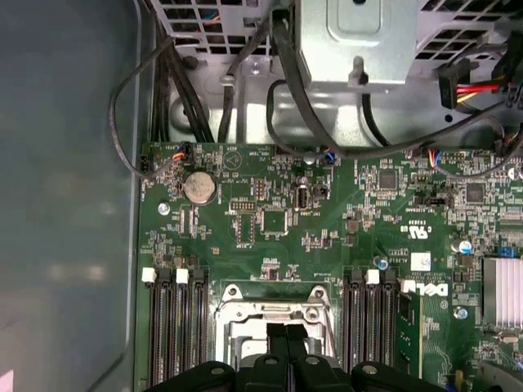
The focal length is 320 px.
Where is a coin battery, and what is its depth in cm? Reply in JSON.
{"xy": [200, 186], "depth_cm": 20.6}
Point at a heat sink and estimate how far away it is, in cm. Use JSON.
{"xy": [502, 289], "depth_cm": 19.7}
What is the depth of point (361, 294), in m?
0.20
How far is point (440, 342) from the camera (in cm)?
20.8
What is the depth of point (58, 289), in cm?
13.2
